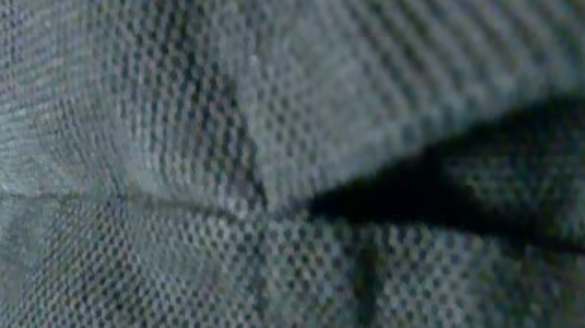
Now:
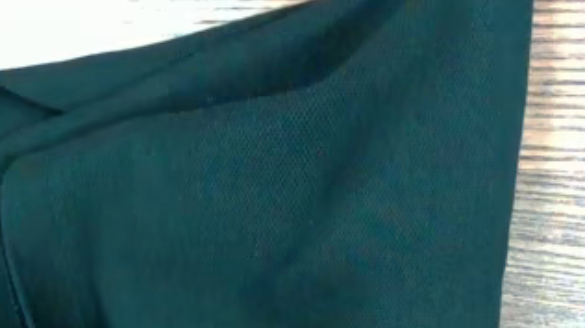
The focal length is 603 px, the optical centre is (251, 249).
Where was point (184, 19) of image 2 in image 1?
out of view
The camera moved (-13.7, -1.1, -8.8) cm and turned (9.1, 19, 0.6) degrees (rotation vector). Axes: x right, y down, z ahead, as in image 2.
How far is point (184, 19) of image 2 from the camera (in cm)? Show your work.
Match in image 1: out of view, so can't triangulate
Depth by eye ≈ 16.6 cm
